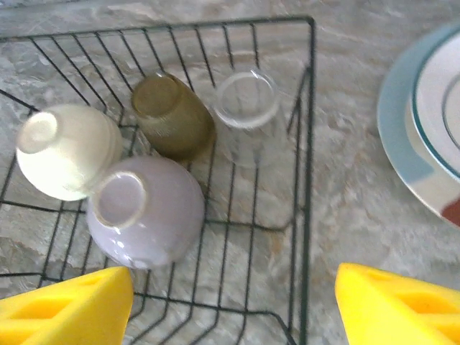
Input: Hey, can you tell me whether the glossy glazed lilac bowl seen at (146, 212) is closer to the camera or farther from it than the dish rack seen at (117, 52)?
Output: closer
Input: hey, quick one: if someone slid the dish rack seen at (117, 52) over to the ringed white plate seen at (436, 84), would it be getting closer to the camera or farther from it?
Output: closer
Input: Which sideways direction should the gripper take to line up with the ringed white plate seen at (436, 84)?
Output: right
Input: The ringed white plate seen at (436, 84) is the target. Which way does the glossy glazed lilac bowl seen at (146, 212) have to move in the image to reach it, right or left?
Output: right
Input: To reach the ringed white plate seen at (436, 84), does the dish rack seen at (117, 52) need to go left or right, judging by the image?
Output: right
